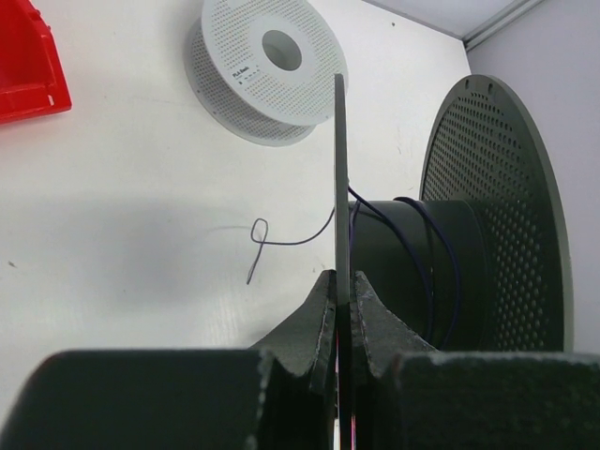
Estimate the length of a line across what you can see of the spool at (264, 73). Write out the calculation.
Real span ~ 20.2 cm
Edges: (187, 73), (346, 73)
Span in pixels = 346 - 187 = 159 px
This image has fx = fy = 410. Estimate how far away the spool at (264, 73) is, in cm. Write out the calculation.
Depth = focal length * real span / span in pixels = 410 * 20.2 / 159 = 52.1 cm
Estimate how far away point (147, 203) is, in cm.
42.1
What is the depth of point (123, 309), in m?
0.39
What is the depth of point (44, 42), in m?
0.33
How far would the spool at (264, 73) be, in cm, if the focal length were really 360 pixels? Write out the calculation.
Depth = focal length * real span / span in pixels = 360 * 20.2 / 159 = 45.7 cm
